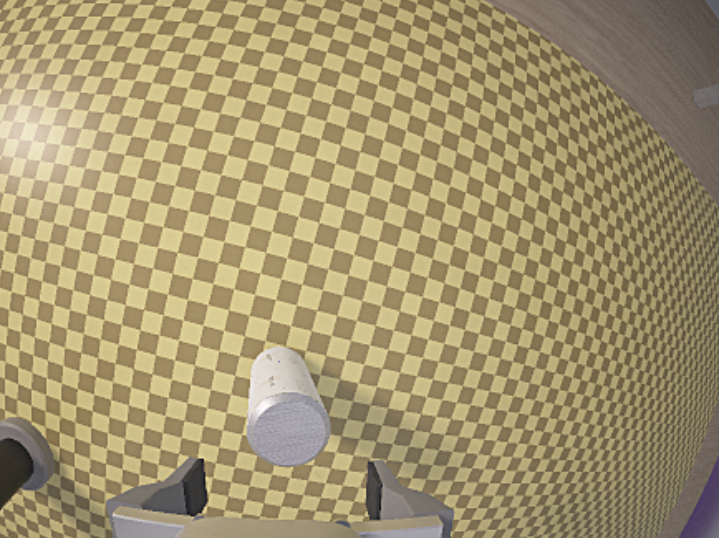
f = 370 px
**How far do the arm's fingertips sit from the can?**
8.8cm

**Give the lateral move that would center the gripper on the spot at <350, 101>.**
4.9cm to the right

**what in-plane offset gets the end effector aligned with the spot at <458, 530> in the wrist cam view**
20.7cm to the right; 22.9cm down

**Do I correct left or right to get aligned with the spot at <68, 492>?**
left

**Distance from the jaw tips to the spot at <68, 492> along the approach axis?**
20.7cm

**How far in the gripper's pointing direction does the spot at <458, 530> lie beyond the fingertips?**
28.2cm

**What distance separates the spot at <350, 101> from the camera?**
32.5cm

